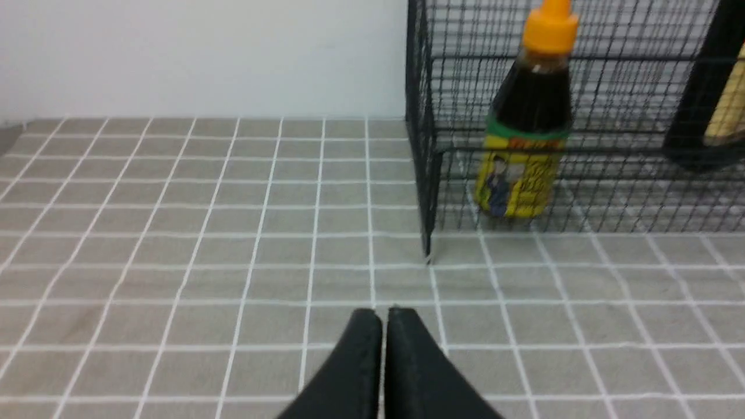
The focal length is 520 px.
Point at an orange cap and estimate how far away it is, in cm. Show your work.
Location: (549, 35)
Edge pixels: (526, 21), (576, 30)
Span in pixels = √((576 - 526)² + (30 - 21)²) = 51 px
True span ≈ 3.0 cm
Distance from the camera = focal length × true span / span in pixels = 520 × 3.0 / 51 = 30.6 cm
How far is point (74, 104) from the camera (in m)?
0.570
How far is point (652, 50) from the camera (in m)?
0.563
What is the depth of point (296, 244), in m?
0.436
